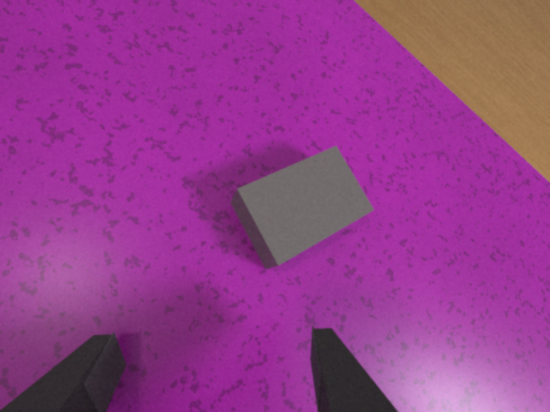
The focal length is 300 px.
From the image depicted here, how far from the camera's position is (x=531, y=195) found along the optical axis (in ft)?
0.698

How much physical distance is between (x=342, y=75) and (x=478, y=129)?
0.111m

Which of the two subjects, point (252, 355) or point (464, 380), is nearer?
point (252, 355)

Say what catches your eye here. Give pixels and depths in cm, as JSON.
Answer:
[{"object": "block", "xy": [299, 206], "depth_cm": 13.4}]

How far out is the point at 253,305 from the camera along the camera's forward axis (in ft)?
0.449

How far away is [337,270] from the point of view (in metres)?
0.154

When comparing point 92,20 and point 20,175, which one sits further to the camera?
point 92,20

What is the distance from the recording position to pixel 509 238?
0.195 m

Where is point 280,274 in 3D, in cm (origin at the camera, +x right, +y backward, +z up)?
(0.3, -14.5, -3.3)

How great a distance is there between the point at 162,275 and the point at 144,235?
0.76 inches

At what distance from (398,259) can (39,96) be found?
197 millimetres

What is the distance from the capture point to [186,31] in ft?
0.551

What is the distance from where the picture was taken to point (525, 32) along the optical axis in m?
1.533

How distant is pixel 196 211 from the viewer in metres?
0.141

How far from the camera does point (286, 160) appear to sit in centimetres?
16.3

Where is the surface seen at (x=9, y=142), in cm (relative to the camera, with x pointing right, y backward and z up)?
(-11.4, -12.7, 2.7)

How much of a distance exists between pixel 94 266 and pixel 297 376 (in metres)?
0.100

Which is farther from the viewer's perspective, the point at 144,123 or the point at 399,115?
the point at 399,115
